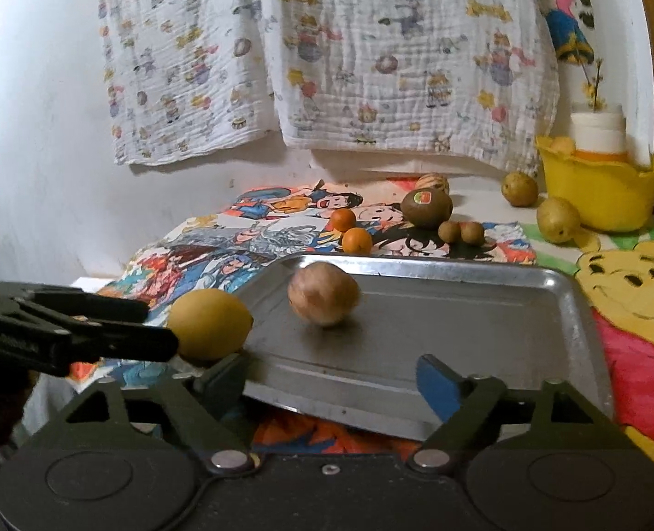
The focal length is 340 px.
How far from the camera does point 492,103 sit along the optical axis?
43.8cm

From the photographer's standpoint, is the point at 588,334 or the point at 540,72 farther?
the point at 540,72

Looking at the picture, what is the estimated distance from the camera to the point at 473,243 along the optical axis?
36.2 centimetres

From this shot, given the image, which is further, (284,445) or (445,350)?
(445,350)

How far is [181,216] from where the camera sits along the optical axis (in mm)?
803

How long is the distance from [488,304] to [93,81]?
3.423 ft

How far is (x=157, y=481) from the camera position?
44mm

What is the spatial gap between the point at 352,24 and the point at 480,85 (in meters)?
0.224

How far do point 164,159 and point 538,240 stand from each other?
764 mm

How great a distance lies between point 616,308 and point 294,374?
0.280 meters

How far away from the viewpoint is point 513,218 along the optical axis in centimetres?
42.5

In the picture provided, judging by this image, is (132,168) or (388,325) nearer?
(388,325)

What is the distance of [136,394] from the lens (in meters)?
0.075

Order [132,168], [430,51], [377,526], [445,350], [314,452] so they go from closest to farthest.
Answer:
1. [377,526]
2. [314,452]
3. [445,350]
4. [430,51]
5. [132,168]

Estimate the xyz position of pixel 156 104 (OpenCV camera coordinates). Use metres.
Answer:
(-0.387, -0.369, 0.656)

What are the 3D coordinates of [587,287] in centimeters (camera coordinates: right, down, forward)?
(24.8, 1.8, 25.9)

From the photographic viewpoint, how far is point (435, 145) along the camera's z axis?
1.677 feet

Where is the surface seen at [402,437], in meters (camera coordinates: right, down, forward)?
(0.036, 0.082, 0.147)

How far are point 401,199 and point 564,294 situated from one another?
34.8cm

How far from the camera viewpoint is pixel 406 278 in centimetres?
32.0

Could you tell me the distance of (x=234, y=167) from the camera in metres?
0.688

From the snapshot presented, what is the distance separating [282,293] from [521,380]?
227 mm

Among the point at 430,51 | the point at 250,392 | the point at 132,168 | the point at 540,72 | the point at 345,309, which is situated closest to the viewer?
the point at 250,392
